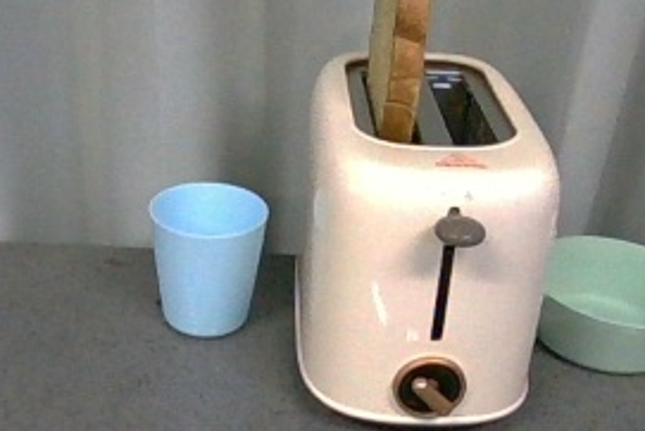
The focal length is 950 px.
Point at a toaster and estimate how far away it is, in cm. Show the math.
Location: (417, 289)
Endpoints: (307, 230), (549, 250)
Span in the image = √((549 − 307)² + (250 − 230)²) = 243 px
Real span ≈ 13.0 cm
Distance from the camera = focal length × real span / span in the image = 950 × 13.0 / 243 = 50.8 cm
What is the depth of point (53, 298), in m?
0.683
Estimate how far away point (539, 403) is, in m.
0.597
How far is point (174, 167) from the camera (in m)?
0.708
